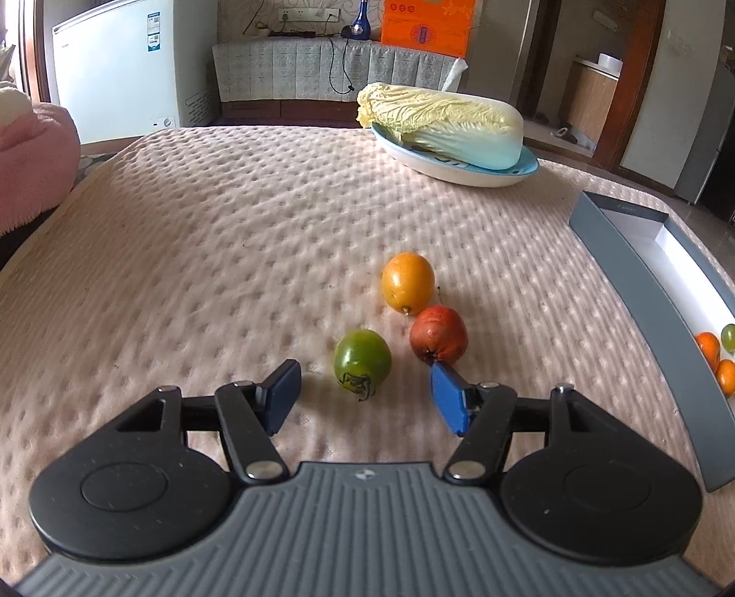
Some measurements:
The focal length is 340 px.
Prompt: How far does the grey box lie from the point of view of this shot?
Response: 8.2 inches

Prompt: What depth would a depth sensor at the camera report for the napa cabbage?
Response: 13.1 inches

Prompt: For the orange fruit at [408, 281] and the blue plate, whose distance to the camera is larger?
Response: the blue plate

Prompt: Tell me the distance from the viewpoint to the green tomato.
Response: 6.0 inches

Prompt: Do you know how wide the orange fruit at [408, 281] is?
Response: 1.3 inches

Prompt: Judging by the image, how wide do you think the green tomato is?
Response: 1.1 inches

